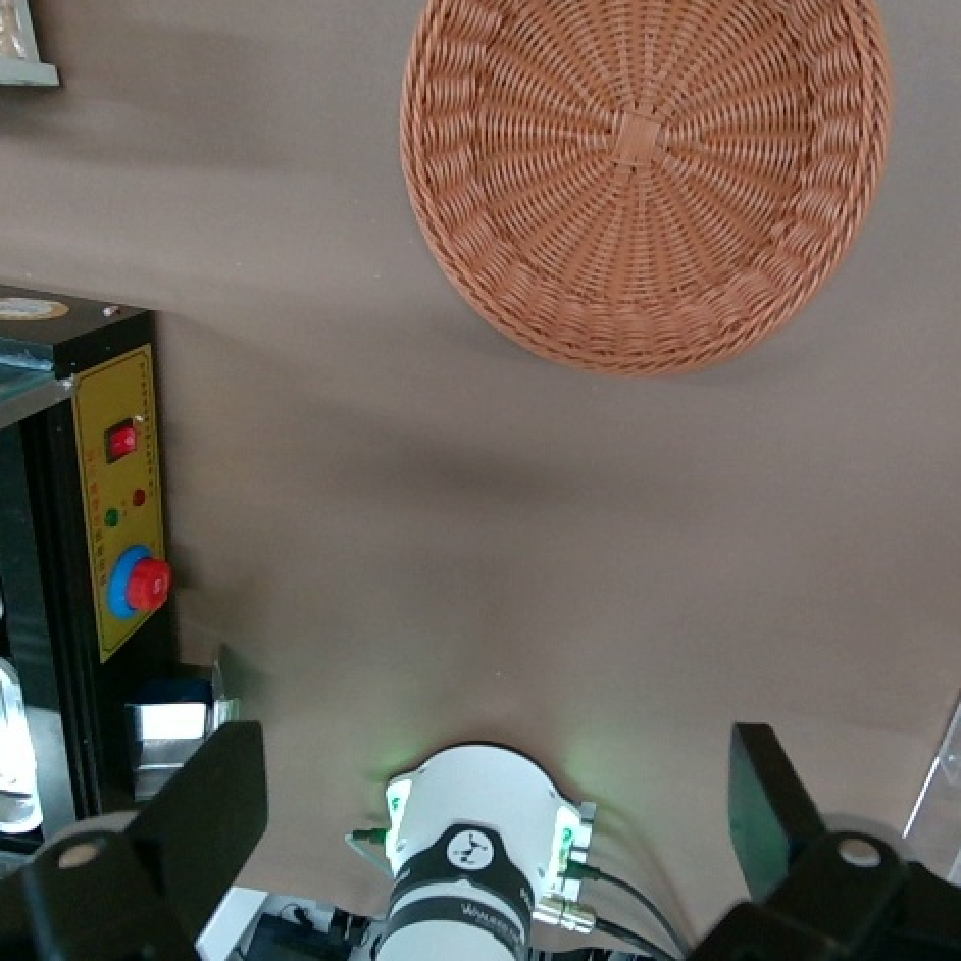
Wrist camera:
the basket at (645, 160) gripper-relative location: Right: 7 cm, then up: 20 cm, then forward: 40 cm.
